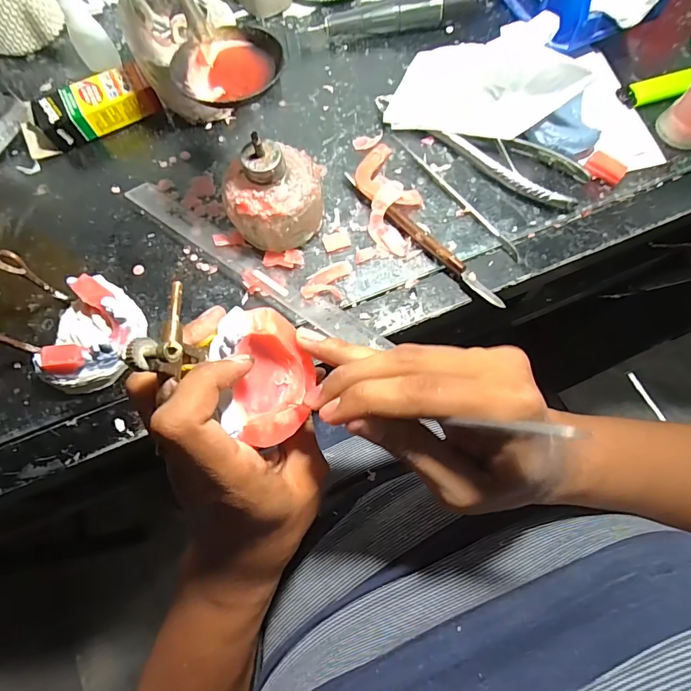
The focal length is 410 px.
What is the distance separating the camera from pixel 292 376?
23.1 cm

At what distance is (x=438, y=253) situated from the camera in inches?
12.84

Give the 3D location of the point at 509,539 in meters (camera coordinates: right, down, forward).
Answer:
(0.102, 0.121, 0.253)

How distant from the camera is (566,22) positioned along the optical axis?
369 mm

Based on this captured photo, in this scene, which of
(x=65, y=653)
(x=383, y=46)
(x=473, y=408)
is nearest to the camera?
(x=473, y=408)

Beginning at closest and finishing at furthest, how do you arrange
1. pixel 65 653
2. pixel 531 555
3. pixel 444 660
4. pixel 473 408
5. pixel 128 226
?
pixel 473 408, pixel 444 660, pixel 531 555, pixel 128 226, pixel 65 653

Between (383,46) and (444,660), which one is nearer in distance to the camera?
(444,660)

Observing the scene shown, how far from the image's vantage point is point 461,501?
19.8cm

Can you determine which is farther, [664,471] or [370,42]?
[370,42]

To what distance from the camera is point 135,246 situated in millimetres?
350

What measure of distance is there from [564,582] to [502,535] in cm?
4.8

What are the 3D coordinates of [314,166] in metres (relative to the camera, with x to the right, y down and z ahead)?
(-0.023, -0.136, 0.318)

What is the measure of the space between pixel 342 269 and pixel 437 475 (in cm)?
19.0

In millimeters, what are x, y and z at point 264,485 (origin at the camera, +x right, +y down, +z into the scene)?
(-39, 67, 198)

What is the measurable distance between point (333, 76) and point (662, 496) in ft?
1.443

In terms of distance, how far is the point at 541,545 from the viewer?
0.245 metres

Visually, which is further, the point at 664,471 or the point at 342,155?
the point at 342,155

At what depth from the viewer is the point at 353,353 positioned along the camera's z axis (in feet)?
0.734

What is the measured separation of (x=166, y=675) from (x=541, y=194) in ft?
1.415

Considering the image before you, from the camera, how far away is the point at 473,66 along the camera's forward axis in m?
0.352

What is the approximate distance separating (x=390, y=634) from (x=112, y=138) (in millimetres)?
458

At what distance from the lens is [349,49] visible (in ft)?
1.356

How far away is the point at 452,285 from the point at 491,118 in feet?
0.511
